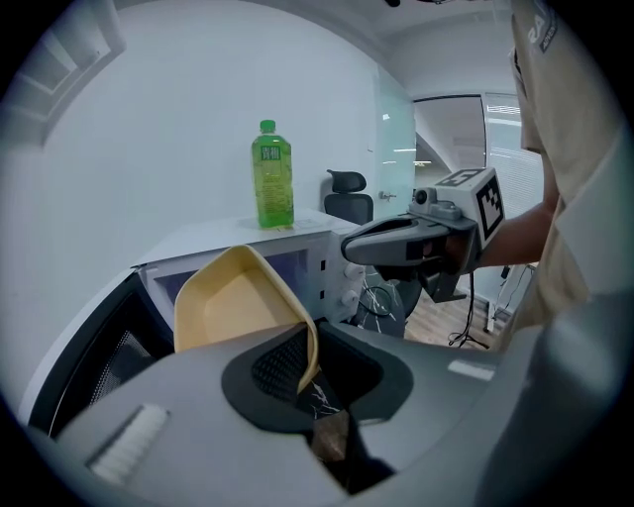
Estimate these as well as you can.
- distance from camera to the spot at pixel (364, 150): 44 inches.
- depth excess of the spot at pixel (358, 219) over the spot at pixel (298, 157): 8 inches.
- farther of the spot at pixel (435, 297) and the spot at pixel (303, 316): The spot at pixel (435, 297).
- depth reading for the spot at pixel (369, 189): 50 inches.
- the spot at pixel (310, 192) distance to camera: 38 inches.
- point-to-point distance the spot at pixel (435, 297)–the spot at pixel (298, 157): 39 inches.
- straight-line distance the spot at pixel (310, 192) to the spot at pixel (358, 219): 15 inches.
